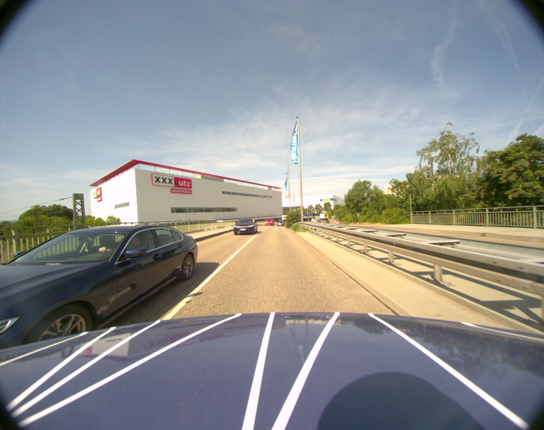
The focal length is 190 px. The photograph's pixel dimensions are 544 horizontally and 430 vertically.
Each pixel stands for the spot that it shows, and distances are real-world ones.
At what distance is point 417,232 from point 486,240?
4.62 metres

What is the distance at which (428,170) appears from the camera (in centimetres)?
1641

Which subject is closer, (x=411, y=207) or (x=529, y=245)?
(x=529, y=245)

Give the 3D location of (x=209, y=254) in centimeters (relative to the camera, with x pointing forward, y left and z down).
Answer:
(888, 296, 172)

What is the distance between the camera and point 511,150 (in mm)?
11591

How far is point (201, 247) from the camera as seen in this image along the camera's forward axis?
36.5 feet

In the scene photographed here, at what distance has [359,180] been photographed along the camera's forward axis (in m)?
33.6

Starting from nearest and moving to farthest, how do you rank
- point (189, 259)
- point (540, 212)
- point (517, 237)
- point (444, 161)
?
1. point (189, 259)
2. point (517, 237)
3. point (540, 212)
4. point (444, 161)

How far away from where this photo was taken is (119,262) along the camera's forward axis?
9.61ft

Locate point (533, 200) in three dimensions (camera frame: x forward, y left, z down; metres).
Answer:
(11.11, -15.13, -0.98)

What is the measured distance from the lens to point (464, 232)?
11.1m

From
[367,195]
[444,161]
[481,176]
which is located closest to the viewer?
[481,176]

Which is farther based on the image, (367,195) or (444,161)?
(367,195)

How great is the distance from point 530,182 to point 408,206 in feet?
35.5

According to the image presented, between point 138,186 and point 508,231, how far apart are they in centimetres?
8905

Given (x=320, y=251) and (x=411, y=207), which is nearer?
(x=320, y=251)

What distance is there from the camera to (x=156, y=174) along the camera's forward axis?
256ft

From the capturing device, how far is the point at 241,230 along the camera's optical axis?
1709 centimetres

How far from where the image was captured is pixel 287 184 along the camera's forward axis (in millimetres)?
36140

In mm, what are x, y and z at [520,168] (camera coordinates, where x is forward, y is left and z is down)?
(11024, -14296, -2783)

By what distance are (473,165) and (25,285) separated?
23.8 m

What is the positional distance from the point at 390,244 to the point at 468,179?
15341 mm

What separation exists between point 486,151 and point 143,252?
2216cm
